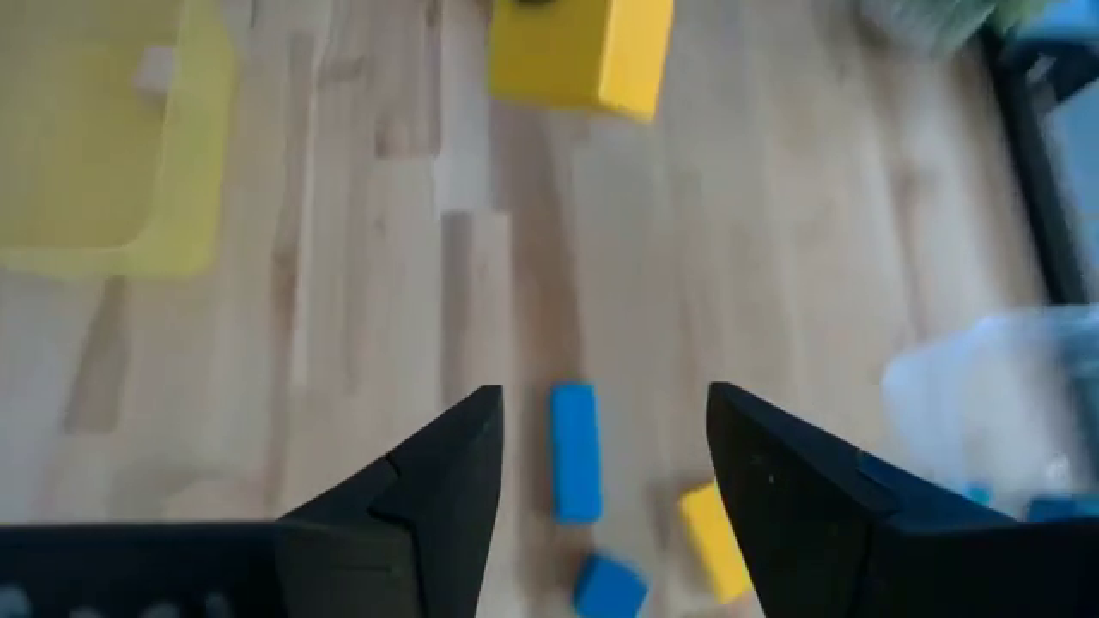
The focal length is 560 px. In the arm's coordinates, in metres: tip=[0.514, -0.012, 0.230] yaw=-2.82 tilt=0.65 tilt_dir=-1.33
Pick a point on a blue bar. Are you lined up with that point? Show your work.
Blue bar: at (576, 450)
Spot straight below the gripper: (555, 451)
Offset right in the picture: about 0.012 m
Offset up in the picture: about 0.001 m
Picture right, in the arm's axes = (cos(yaw), sin(yaw)) = (cos(-2.82), sin(-2.82)) = (-0.949, -0.316)
Picture up, in the arm's axes = (-sin(yaw), cos(yaw)) = (0.316, -0.949)
Move = offset right * picture right + offset up * picture up = 0.012 * (-0.949, -0.316) + 0.001 * (0.316, -0.949) = (-0.011, -0.005) m
Target = tip + move = (0.514, -0.012) + (-0.011, -0.005) = (0.503, -0.017) m
Distance to move = sqrt((-0.011)^2 + (-0.005)^2) = 0.012 m
Lined up (within 0.02 m)? 0.012 < 0.02, so yes
